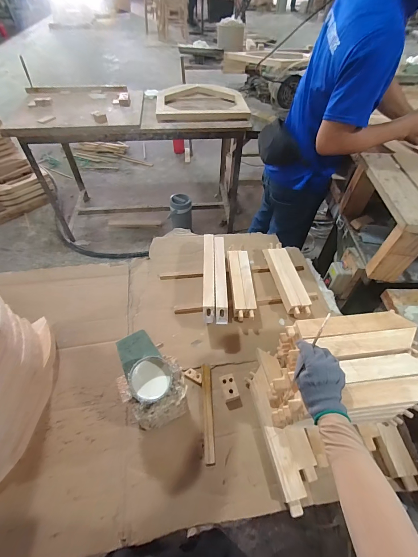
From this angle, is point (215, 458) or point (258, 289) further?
point (258, 289)

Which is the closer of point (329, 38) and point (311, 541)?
point (329, 38)

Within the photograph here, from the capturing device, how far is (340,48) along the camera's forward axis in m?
0.75

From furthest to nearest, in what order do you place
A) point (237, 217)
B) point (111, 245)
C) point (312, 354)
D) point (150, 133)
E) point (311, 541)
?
point (237, 217) > point (111, 245) > point (150, 133) > point (311, 541) > point (312, 354)

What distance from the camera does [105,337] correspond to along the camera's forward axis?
2.549 ft

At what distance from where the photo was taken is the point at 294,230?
122.6cm

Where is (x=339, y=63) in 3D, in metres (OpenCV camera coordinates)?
(0.365, -0.600, 0.751)

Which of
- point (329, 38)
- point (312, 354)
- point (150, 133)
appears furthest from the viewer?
point (150, 133)

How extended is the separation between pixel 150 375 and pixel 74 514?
1.037 feet

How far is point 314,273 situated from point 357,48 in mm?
624

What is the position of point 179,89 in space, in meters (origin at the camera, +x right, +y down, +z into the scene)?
(-0.195, -1.248, 1.775)

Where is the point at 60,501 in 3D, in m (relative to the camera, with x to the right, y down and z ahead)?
(-0.303, 0.455, 0.549)

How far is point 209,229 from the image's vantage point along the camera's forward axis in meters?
2.17

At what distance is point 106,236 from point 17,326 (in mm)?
1640

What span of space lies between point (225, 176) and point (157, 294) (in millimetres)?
1866

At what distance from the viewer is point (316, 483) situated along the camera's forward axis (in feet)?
1.85

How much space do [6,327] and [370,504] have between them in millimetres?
675

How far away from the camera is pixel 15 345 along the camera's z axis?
0.56 m

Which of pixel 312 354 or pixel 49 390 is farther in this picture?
pixel 49 390

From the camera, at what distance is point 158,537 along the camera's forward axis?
0.52 metres

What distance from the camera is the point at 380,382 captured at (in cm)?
51.6

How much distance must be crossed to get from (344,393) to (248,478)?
27.9 centimetres

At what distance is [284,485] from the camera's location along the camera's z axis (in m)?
0.54
